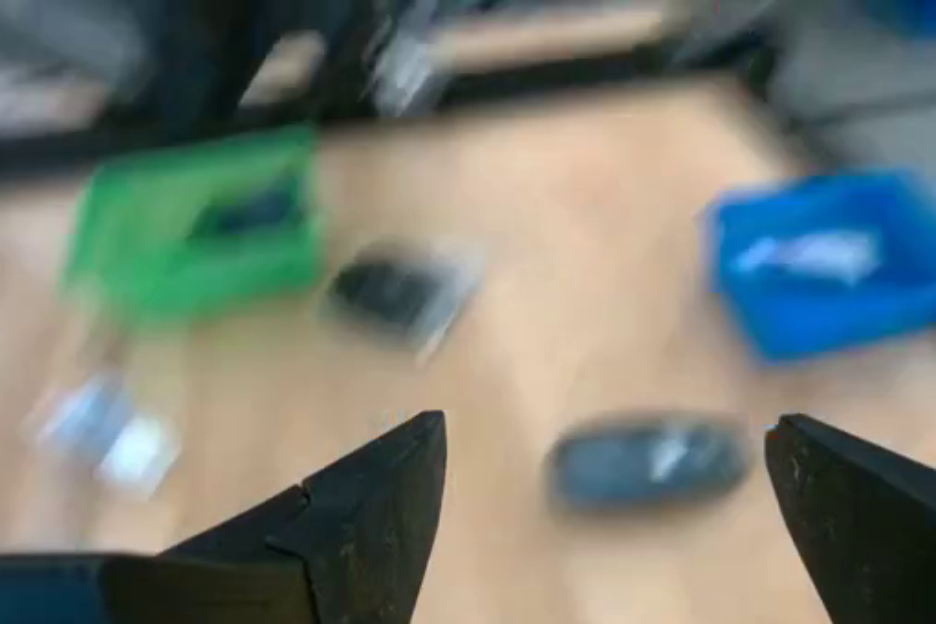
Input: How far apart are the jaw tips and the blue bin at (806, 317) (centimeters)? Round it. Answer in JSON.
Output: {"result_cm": 27}
